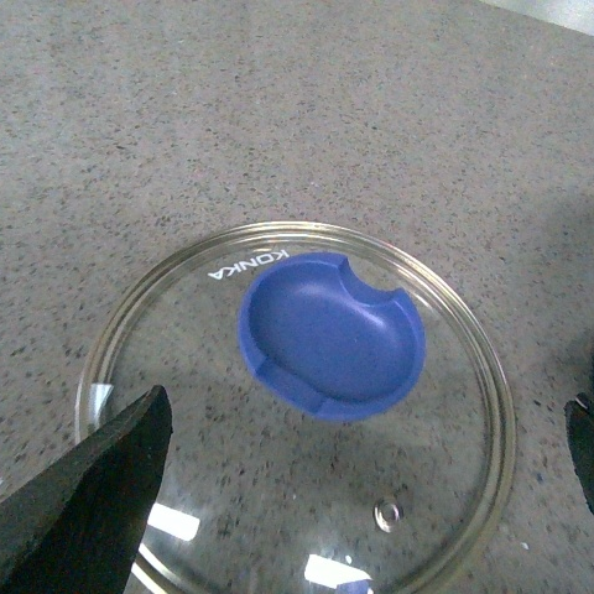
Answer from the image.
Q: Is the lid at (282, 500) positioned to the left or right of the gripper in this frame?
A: left
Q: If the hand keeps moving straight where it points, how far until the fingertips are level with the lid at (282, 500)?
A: 38 mm
